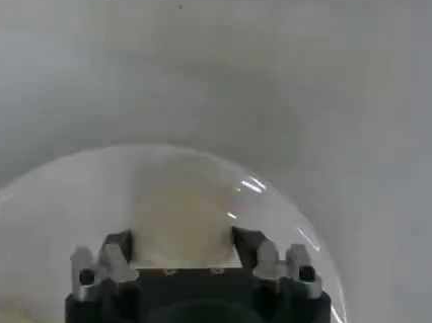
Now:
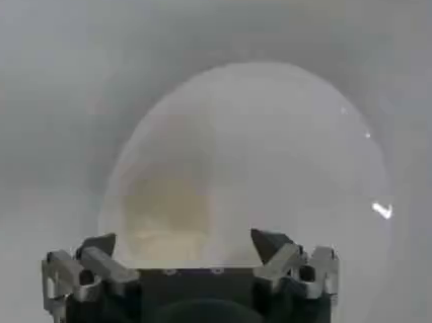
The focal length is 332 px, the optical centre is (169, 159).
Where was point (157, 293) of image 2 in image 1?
on the gripper
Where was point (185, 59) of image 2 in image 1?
[40, 133]
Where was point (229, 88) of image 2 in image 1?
[94, 180]
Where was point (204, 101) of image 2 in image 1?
[54, 199]
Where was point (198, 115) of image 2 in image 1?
[46, 218]
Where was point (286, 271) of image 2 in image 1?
on the gripper
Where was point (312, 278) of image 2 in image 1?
on the gripper
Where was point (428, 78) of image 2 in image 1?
[416, 151]
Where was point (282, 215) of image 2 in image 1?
out of view
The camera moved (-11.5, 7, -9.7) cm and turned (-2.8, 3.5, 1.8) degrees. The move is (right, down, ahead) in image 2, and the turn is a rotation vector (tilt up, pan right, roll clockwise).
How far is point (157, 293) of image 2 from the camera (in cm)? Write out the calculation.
Match in image 1: it moves with the camera, so can't triangulate
Depth ≈ 12.1 cm
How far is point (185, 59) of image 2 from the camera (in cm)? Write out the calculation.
Match in image 1: (40, 133)
Lens distortion: small
Without the rotation = (40, 133) rotated by (2.8, -3.5, -1.8) degrees = (14, 120)
Parallax in x = 14 - 185 = -171 px
Pixels from centre = 14 - 169 = -155 px
Depth = (focal length × move right - pixels from centre × move ahead) / parallax = (332 × (-11.5) - (-155) × (-9.7)) / (-171) = (-3818 - 1503.5) / (-171) = -5321.5 / (-171) = 31.1 cm
